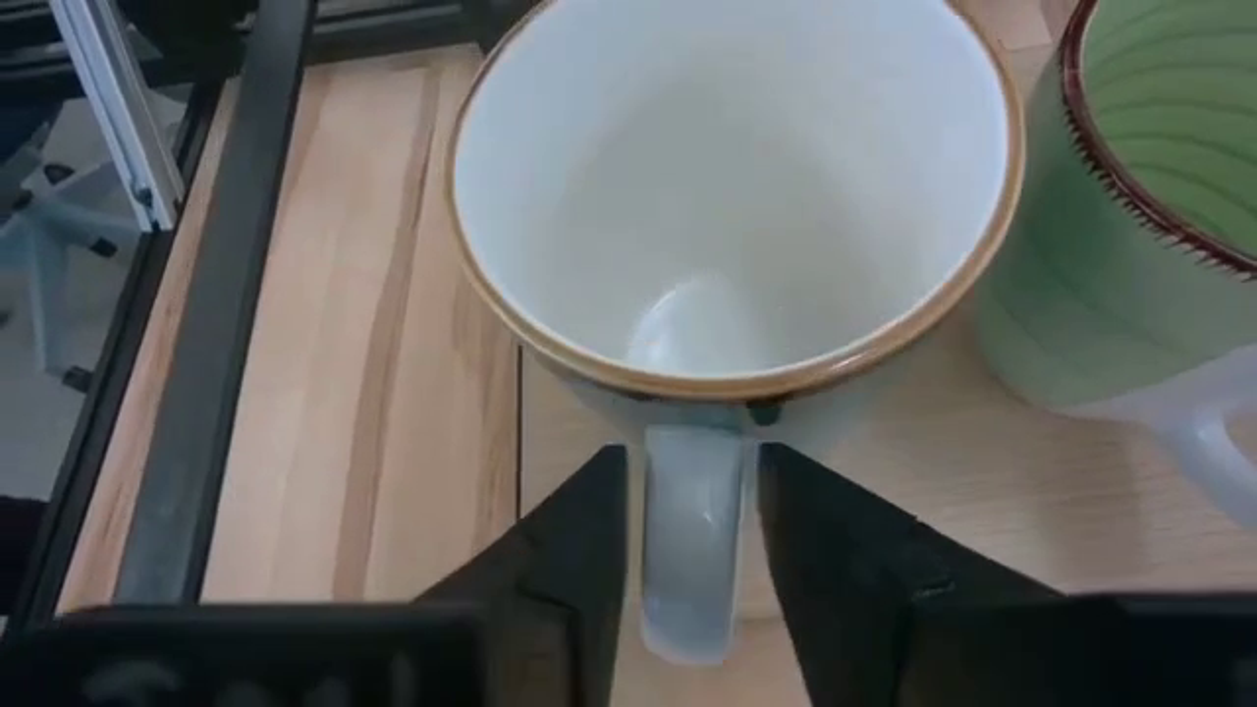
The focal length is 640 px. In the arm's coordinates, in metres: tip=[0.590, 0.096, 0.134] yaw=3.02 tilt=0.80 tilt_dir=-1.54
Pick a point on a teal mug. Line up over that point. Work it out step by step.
Teal mug: at (1120, 283)
Spot straight below the gripper: (692, 466)
Offset right in the picture ≈ 0.079 m
Offset up in the picture ≈ 0.032 m
Picture right, in the arm's axes = (cos(yaw), sin(yaw)) = (cos(3.02), sin(3.02)) = (-0.993, 0.121)
Picture up, in the arm's axes = (-sin(yaw), cos(yaw)) = (-0.121, -0.993)
Move = offset right · picture right + offset up · picture up = 0.079 · (-0.993, 0.121) + 0.032 · (-0.121, -0.993) = (-0.082, -0.022) m
Goal = tip + move = (0.590, 0.096) + (-0.082, -0.022) = (0.508, 0.074) m
Distance to move = √((-0.082)² + (-0.022)²) = 0.085 m
Lined up to begin with (within 0.02 m)? 0.085 ≥ 0.02, so no
